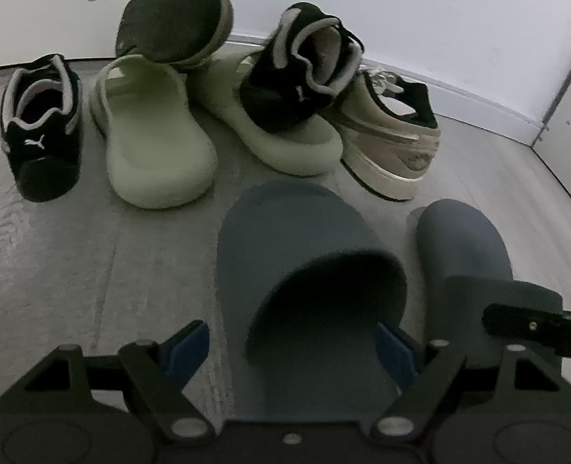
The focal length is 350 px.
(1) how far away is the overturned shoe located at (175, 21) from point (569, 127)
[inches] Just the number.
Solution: 28.5
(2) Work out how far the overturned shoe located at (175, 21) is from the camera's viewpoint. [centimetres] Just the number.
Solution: 24.8
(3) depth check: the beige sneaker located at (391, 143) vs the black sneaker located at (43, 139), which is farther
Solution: beige sneaker
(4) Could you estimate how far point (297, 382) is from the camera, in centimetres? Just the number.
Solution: 19.4
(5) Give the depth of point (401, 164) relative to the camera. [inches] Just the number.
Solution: 12.6
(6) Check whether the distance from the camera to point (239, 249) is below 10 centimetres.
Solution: Nope
